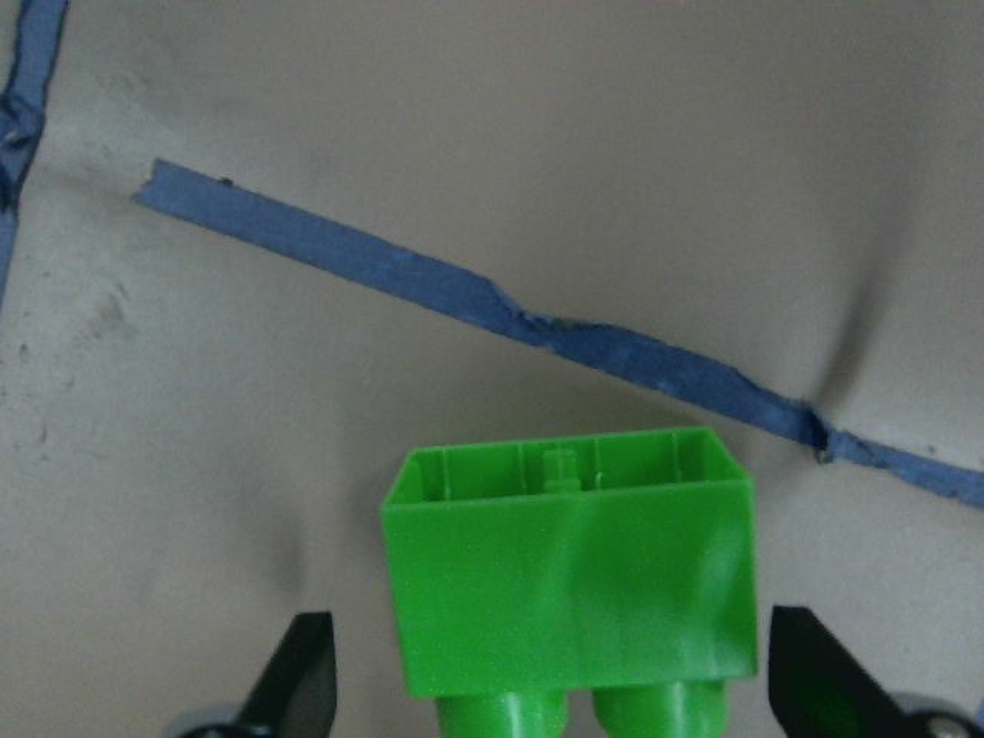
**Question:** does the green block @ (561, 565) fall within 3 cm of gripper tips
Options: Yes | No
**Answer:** No

